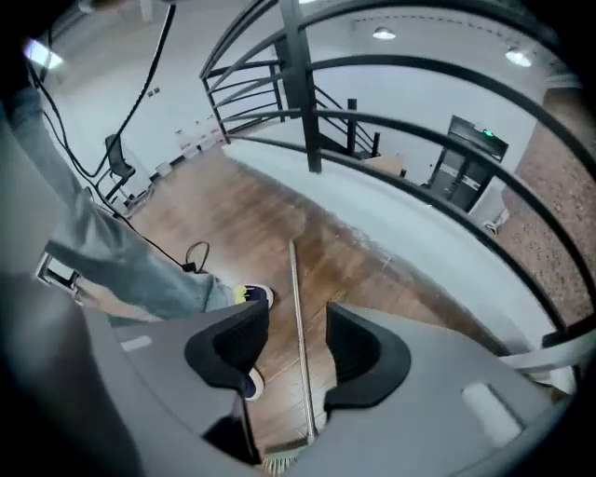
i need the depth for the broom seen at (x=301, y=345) 35.0 cm
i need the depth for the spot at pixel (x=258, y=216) 66.6 cm
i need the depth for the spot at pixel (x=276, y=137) 134.4 cm
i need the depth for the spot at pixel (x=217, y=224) 67.1 cm
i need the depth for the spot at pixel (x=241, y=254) 55.2 cm
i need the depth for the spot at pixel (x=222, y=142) 151.1 cm
